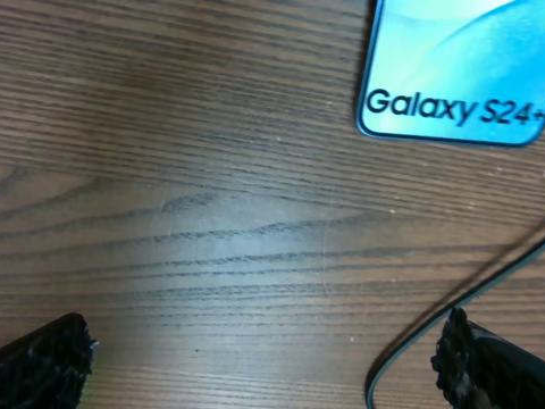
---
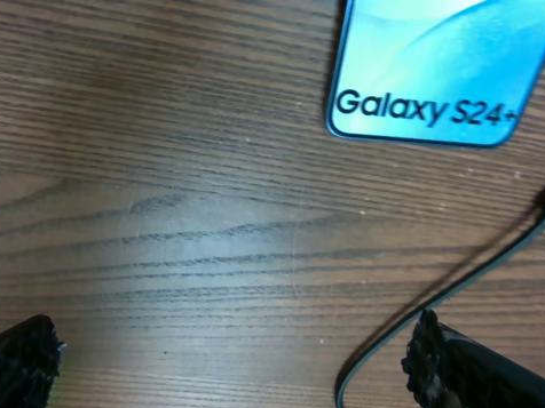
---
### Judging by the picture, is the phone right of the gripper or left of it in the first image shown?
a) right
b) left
a

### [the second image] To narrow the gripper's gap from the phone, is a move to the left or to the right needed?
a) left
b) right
b

